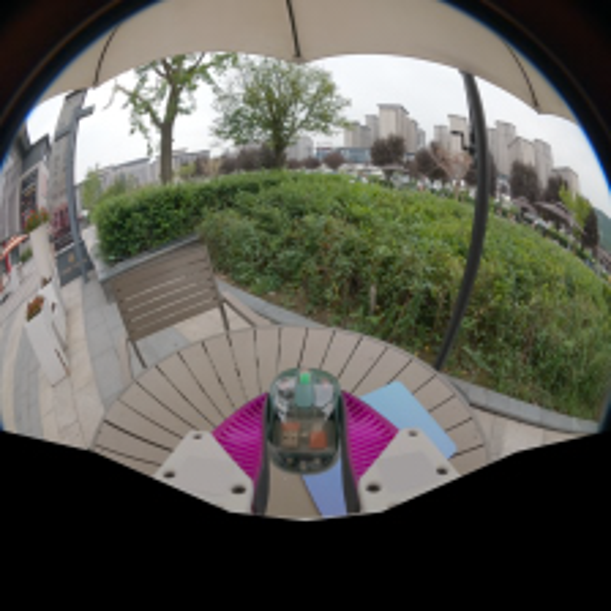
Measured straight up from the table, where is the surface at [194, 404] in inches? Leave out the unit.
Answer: 0.0
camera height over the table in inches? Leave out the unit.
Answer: 15.2
